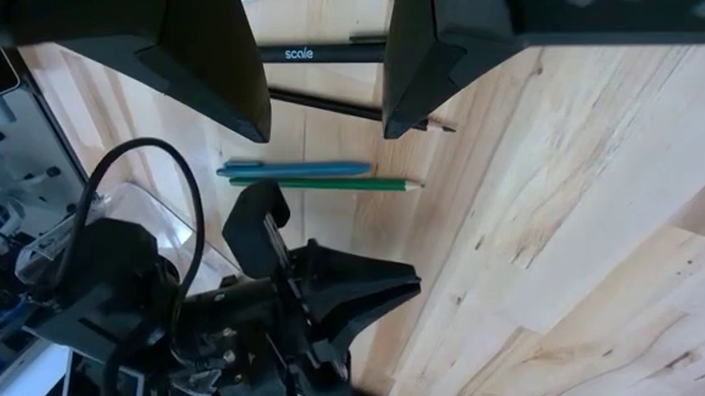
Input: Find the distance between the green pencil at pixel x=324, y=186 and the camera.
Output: The depth is 11.8 in.
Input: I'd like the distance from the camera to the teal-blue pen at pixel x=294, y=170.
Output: Close to 11.9 in.
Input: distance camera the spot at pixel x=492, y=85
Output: About 7.9 in.
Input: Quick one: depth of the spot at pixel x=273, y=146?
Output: Looks like 11.9 in.
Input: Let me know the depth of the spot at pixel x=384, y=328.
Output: Approximately 16.9 in.
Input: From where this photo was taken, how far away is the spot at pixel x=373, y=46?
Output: That's 8.2 in.
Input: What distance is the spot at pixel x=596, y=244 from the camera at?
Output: Approximately 9.5 in.
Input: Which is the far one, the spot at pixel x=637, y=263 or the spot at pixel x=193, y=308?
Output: The spot at pixel x=193, y=308, by depth.
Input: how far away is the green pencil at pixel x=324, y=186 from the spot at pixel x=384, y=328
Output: About 8.0 in.
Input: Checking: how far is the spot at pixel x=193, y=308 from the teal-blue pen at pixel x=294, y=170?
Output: Straight line: 4.7 in.
